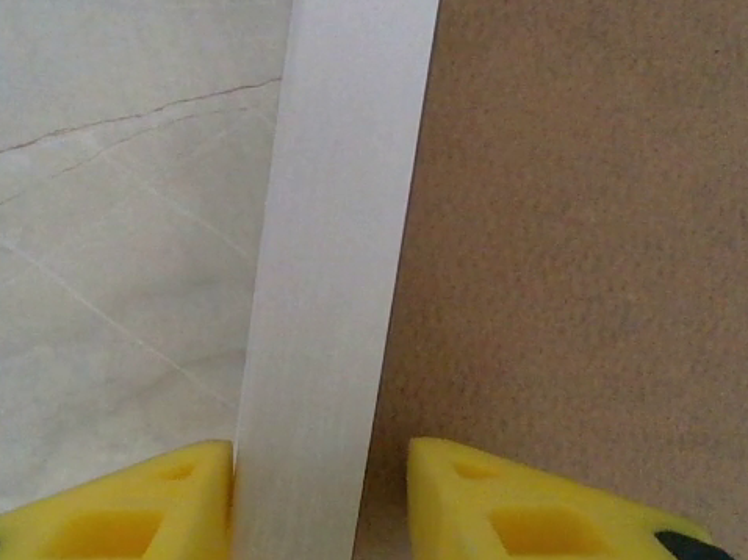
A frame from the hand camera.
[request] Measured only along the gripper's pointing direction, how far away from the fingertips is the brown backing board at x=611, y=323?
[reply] Estimated 27 mm.
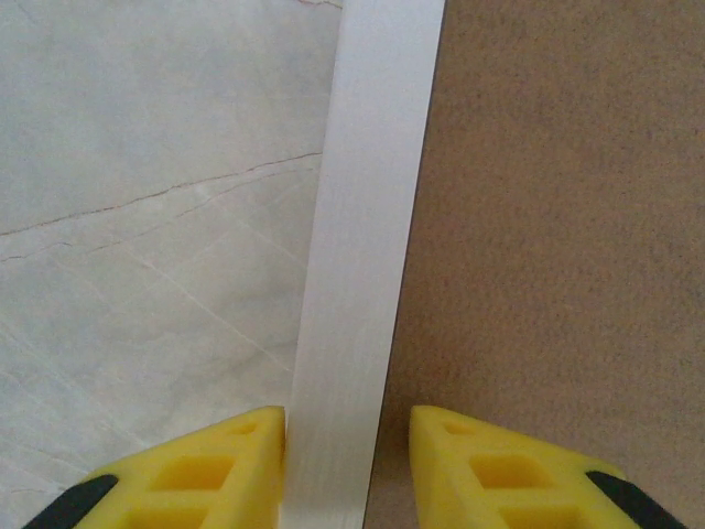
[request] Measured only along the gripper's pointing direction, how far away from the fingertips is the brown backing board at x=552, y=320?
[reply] Estimated 28 mm.
